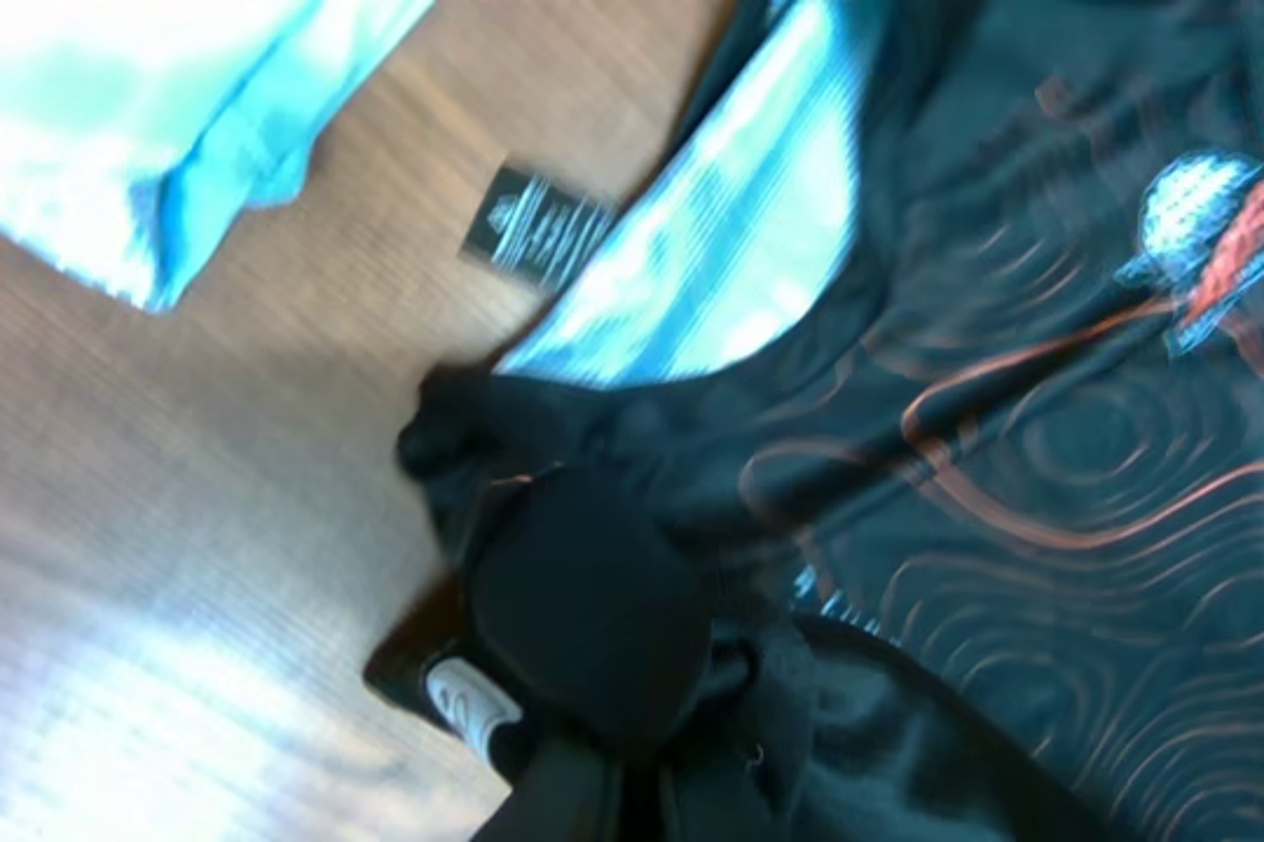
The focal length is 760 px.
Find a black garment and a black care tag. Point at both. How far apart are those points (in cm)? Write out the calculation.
Black garment: pixel (1087, 504), depth ≈ 27.9 cm
Black care tag: pixel (539, 225), depth ≈ 22.1 cm
Difference in the image plane ≈ 21.3 cm
Depth difference = 27.9 - 22.1 = 5.8 cm
Total distance = √(difference in the image plane² + depth difference²) = √(21.3² + 5.8²) = 22.1 cm
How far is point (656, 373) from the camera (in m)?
0.233
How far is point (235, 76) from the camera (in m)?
0.175
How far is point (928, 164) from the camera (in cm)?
24.7
